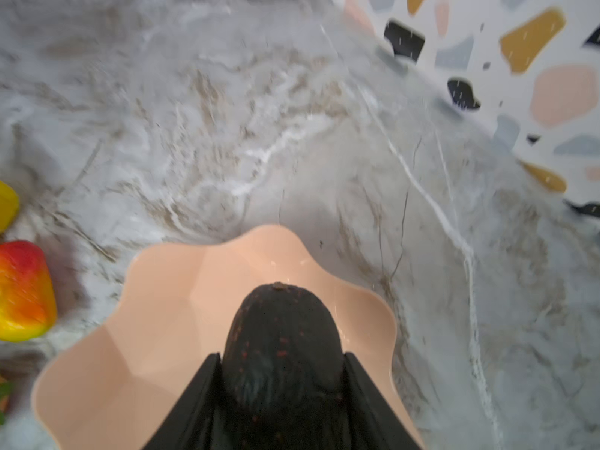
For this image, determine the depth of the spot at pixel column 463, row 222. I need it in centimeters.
29.2
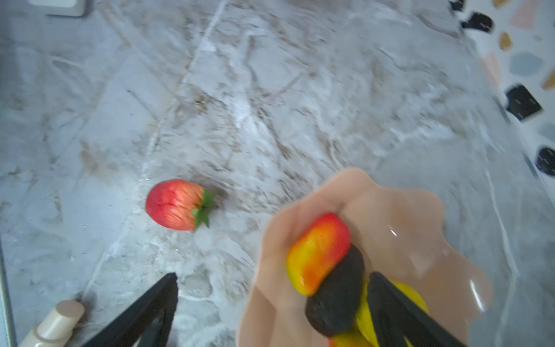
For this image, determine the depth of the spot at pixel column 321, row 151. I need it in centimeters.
27.2
